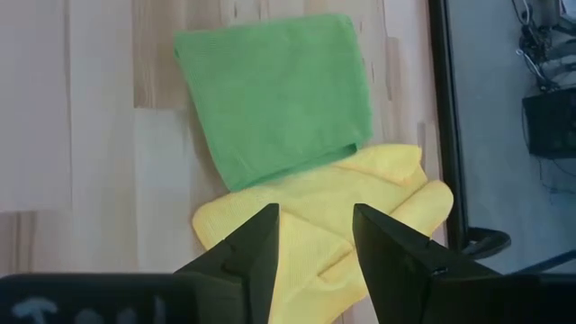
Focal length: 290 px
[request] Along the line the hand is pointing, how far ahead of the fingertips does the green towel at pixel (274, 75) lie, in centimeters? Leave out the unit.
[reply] 22.4
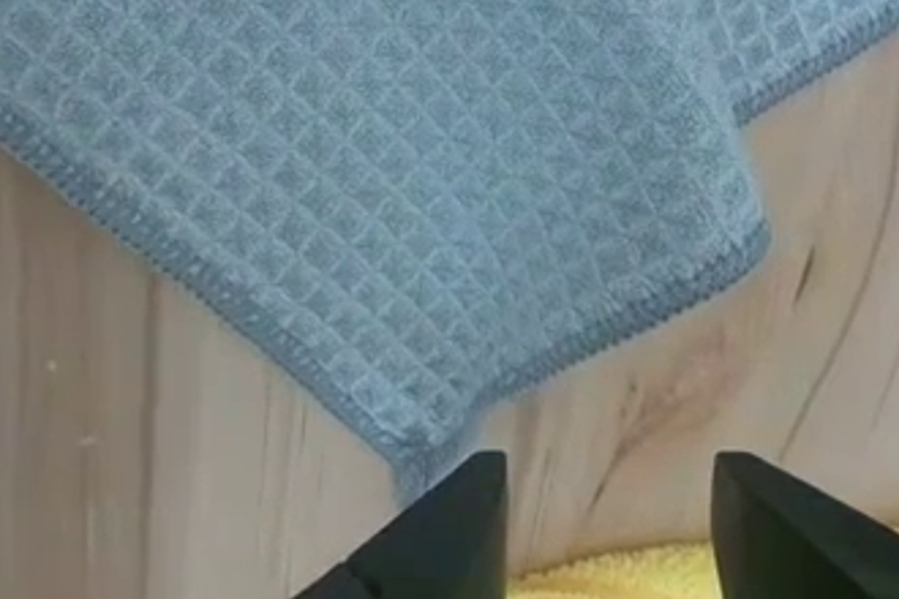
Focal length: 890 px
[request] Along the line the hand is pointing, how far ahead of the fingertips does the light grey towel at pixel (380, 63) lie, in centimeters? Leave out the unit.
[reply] 6.9
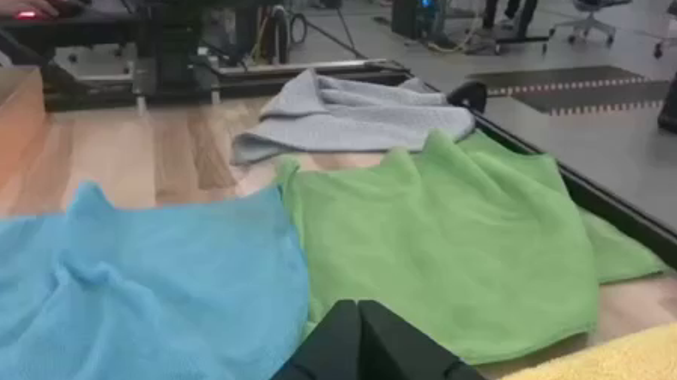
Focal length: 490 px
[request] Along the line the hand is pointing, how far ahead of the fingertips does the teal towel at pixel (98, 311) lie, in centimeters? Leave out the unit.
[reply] 20.5
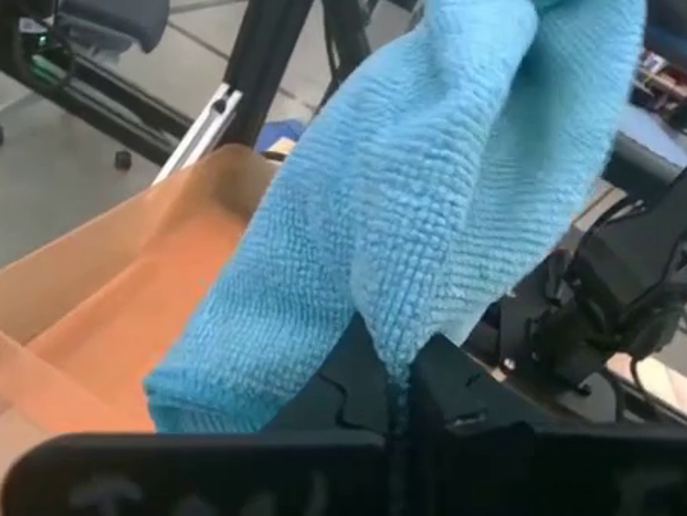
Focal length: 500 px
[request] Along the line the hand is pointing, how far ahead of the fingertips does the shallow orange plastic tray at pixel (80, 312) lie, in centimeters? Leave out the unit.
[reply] 18.1
